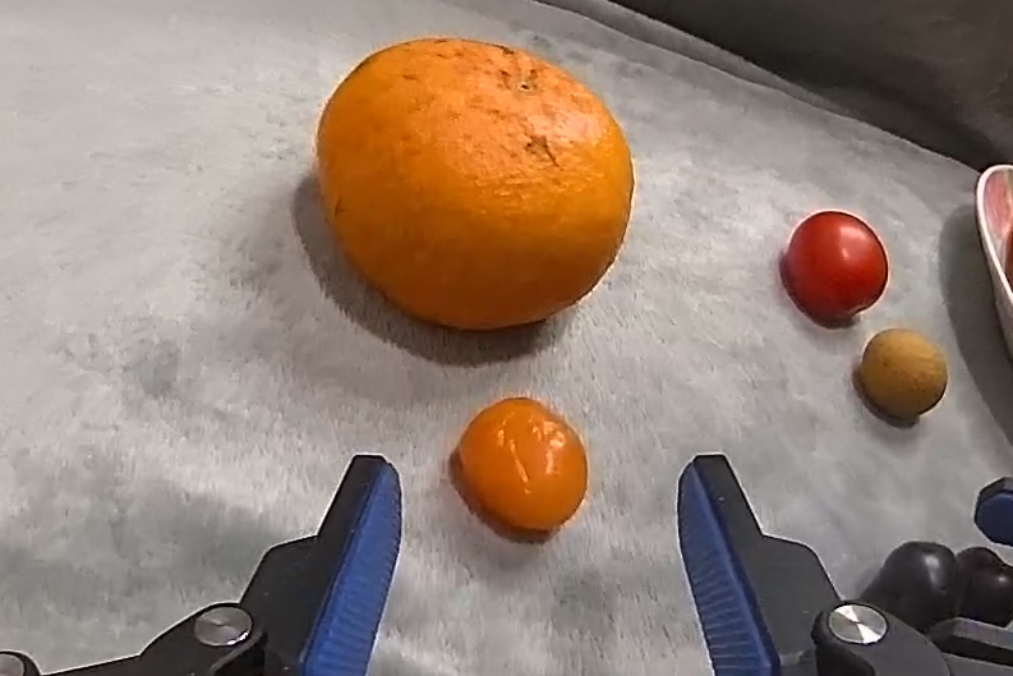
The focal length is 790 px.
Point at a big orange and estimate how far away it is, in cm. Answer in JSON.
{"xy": [474, 170], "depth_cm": 15.2}
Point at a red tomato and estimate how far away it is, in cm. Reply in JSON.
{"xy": [836, 268], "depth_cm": 22.3}
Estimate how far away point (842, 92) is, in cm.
34.4
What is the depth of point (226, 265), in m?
0.169
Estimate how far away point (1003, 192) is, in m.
0.296
